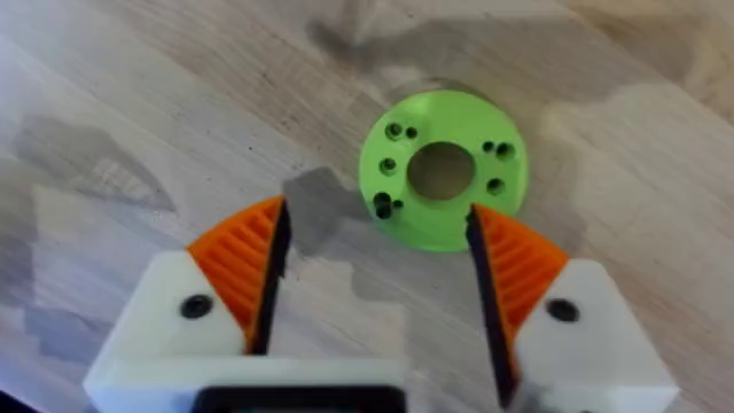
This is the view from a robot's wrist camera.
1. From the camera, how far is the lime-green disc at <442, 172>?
About 23.9 cm from the camera.
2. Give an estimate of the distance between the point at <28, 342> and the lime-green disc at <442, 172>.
It comes to 33.0 cm.
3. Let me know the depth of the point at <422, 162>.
Looks like 23.9 cm.
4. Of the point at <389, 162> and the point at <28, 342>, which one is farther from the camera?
The point at <28, 342> is the farther one.
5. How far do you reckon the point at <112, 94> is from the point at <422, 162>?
My estimate is 19.0 cm.
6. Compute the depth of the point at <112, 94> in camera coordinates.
Its depth is about 25.2 cm.
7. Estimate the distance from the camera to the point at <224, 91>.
Maybe 24.4 cm.
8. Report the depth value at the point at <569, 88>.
Close to 22.1 cm.
